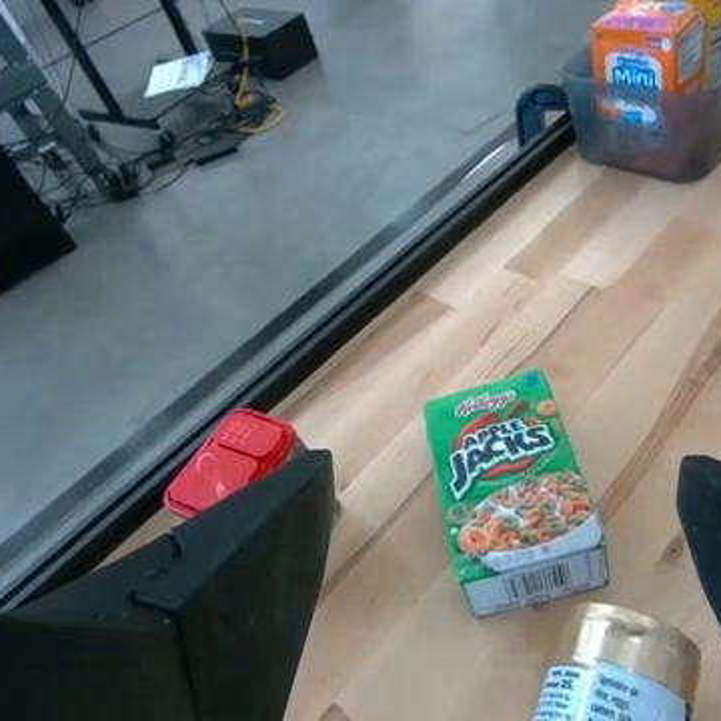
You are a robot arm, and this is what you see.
(1) How far off is the green cereal carton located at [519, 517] from whoever took this picture? Answer in a sentence.
Solution: The distance between the lens and the green cereal carton is 326 millimetres.
(2) How far across, left or right, is the small tin located at [623, 673] from the jaws? Answer in a sentence.
Solution: The sideways correction needed to align the end effector with the small tin located at [623, 673] is 58 millimetres right.
(3) What lateral correction lines the TCP up with the green cereal carton? Answer in a sentence.
Solution: The side-to-side move that centers the gripper on the green cereal carton is 25 millimetres right.
(4) Would you say the end effector should go up or down, in its camera view, to point directly at the green cereal carton? Answer in a sentence.
Solution: To point right at the green cereal carton, the image-frame shift for the gripper is down.
(5) Teleop check — nudging the hand 200 millimetres forward, would it still be short of the small tin located at [623, 673]?
Solution: No.
(6) Based on the wrist camera, what up or down move of the end effector aligns it with the small tin located at [623, 673]? Answer in a sentence.
Solution: In the eye-in-hand camera, the up/down gap between the gripper's aim and the small tin located at [623, 673] is 144 millimetres down.
